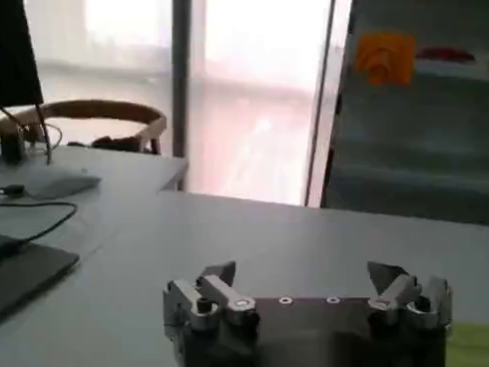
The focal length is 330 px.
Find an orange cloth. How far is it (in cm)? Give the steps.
Position in the image: (385, 58)
Opposite edges: (356, 59), (414, 59)
Apparent size = 414 − 356 = 58 px
Real size ≈ 17.7 cm
Depth = focal length × real size / apparent size = 330 × 17.7 / 58 = 100.7 cm
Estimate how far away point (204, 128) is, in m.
1.725
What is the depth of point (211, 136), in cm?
173.7
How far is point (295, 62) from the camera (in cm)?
157.4
